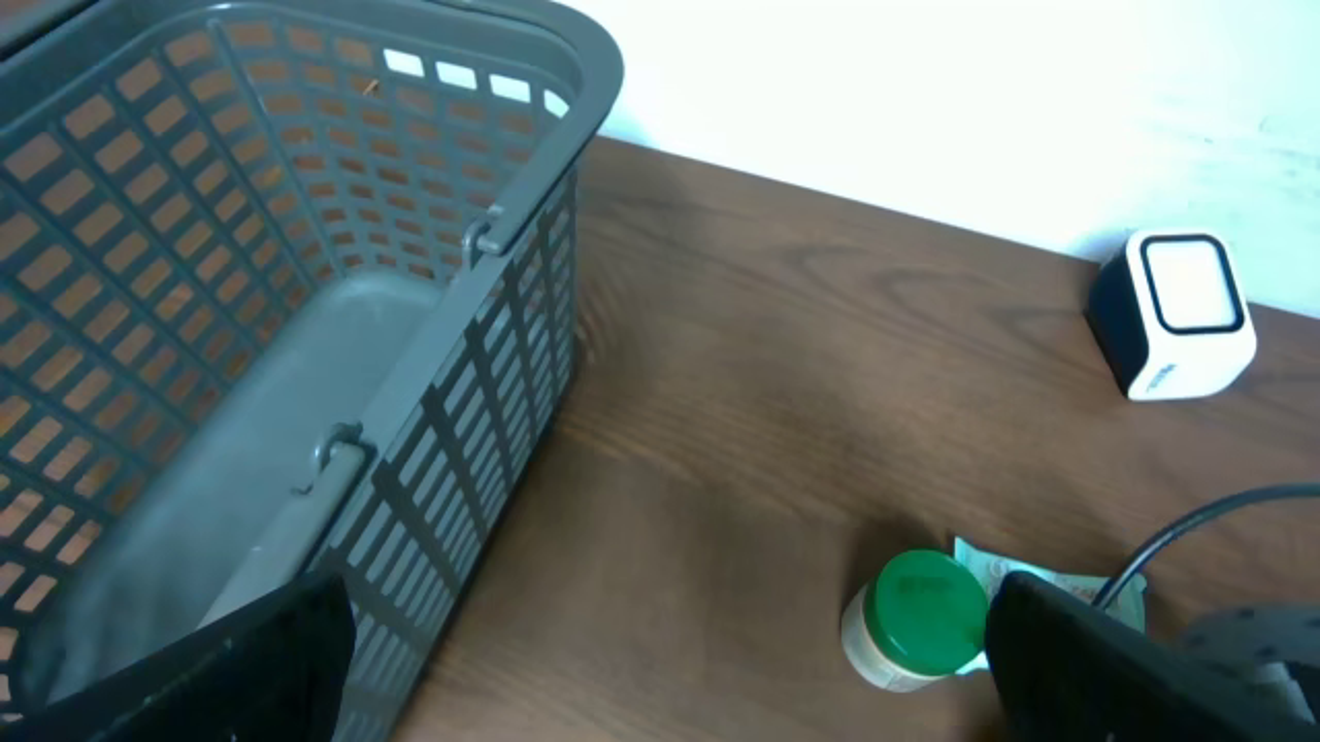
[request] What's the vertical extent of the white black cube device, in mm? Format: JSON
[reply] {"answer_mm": 89}
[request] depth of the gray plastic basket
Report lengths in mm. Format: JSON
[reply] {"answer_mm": 517}
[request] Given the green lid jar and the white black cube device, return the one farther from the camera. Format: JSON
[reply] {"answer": "white black cube device"}
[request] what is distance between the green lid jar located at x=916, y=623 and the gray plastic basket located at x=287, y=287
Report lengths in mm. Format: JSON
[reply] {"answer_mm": 501}
